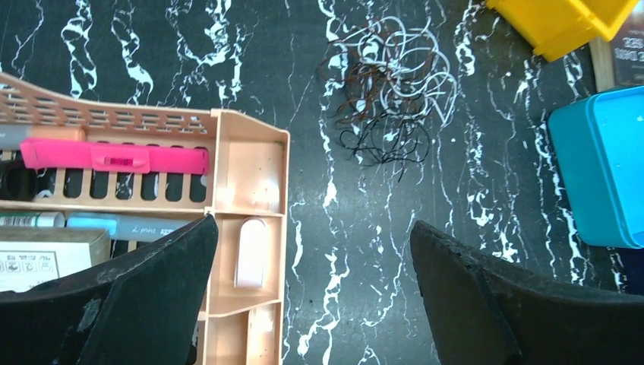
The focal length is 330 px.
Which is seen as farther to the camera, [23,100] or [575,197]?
[575,197]

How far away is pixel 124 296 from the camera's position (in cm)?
7.9

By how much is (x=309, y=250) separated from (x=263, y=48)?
0.763ft

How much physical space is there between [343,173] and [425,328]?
0.649 ft

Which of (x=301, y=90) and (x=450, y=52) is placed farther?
(x=450, y=52)

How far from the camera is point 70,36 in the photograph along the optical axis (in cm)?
33.7

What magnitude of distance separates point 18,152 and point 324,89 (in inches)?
12.23

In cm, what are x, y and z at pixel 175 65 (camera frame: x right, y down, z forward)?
(-15.2, -13.0, 35.3)

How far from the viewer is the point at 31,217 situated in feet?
0.944

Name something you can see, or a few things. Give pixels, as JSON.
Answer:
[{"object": "cables", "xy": [391, 92]}]

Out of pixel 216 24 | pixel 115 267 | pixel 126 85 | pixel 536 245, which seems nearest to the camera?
pixel 115 267

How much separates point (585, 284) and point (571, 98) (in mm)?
245

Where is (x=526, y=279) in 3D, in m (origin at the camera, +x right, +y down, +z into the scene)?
(0.051, 0.023, 0.079)

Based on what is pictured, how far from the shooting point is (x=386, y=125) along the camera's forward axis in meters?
0.388

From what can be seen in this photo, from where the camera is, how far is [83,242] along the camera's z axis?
0.268m

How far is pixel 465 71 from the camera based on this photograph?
1.363 feet

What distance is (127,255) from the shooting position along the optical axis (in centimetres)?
9.7

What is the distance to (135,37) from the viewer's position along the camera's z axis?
1.144 feet
